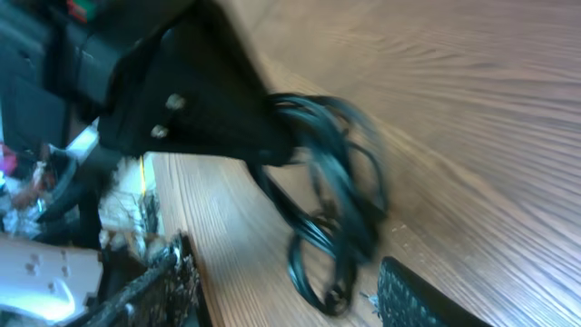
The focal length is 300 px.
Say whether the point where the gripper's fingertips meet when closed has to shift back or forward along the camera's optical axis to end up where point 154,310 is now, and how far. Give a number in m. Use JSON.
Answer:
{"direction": "back", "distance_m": 0.028}

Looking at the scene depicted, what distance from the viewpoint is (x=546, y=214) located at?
237mm

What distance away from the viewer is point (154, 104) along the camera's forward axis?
109mm

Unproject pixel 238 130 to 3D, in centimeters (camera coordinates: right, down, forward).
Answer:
(-2.2, -1.4, 12.7)

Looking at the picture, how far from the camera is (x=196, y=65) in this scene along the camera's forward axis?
102 mm

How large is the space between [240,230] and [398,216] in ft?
0.838

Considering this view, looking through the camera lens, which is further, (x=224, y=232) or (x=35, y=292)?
(x=224, y=232)

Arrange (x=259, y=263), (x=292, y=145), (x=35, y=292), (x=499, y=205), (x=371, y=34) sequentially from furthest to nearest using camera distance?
1. (x=371, y=34)
2. (x=259, y=263)
3. (x=35, y=292)
4. (x=499, y=205)
5. (x=292, y=145)

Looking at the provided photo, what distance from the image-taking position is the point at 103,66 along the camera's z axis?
0.081 metres

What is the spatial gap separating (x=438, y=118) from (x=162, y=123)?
12.45 inches

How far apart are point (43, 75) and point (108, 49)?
2.1cm

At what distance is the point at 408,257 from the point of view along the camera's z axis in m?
0.290

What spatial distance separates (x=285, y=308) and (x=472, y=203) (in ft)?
0.774

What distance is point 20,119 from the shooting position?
95 millimetres

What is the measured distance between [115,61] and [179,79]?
0.023 meters

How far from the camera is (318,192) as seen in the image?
1.317 feet

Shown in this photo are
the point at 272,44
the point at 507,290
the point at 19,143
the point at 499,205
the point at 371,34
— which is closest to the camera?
the point at 19,143

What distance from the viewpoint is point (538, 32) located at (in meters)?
0.311

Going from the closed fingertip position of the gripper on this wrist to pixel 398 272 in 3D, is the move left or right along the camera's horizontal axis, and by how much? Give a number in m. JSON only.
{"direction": "right", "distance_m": 0.030}

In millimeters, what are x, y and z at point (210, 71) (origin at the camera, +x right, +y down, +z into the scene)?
(-28, -33, 106)

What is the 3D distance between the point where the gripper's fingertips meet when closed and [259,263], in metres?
0.338

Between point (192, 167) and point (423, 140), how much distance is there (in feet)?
1.690

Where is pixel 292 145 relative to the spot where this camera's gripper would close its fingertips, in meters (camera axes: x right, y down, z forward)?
(0.002, -0.042, 0.044)

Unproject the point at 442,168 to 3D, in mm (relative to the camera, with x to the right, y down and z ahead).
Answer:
(163, 7, 309)

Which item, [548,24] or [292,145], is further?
[548,24]

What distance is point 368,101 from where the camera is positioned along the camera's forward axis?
0.423m
